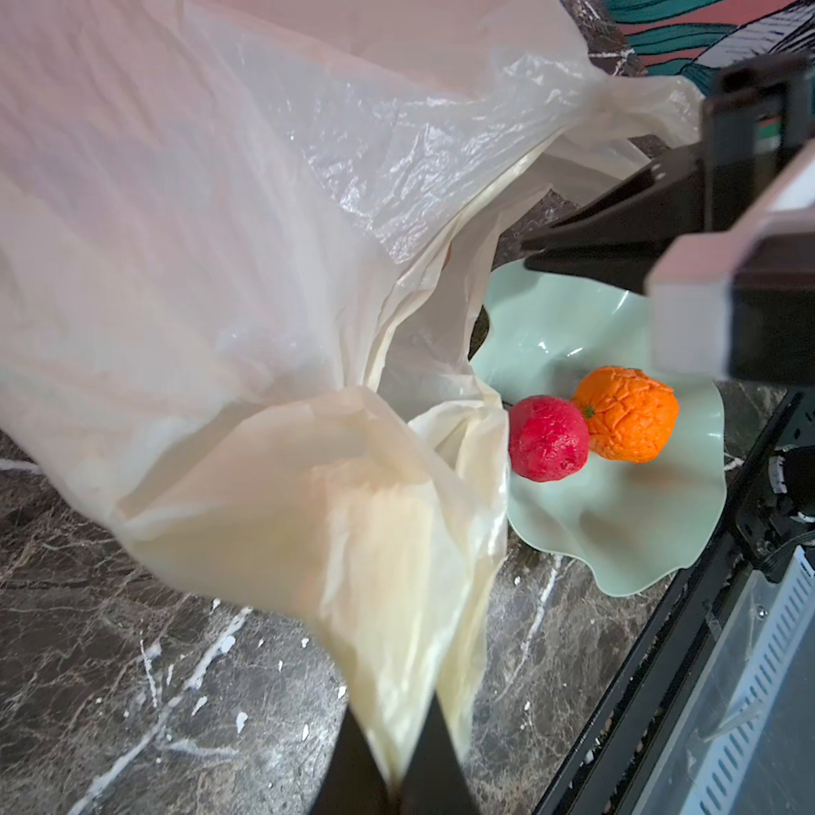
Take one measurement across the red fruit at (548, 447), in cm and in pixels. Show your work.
Physical size ≈ 5.2 cm
Edges: (548, 481), (550, 397)
Size in the image = sqrt((550 - 548)^2 + (481 - 397)^2) = 84 px
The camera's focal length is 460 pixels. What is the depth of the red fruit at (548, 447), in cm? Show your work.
Distance = focal length * physical size / size in the image = 460 * 5.2 / 84 = 28.5 cm
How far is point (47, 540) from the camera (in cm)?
22.4
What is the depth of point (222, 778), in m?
0.227
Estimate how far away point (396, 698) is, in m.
0.074
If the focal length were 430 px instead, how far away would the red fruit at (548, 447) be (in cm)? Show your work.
Distance = focal length * physical size / size in the image = 430 * 5.2 / 84 = 26.6 cm
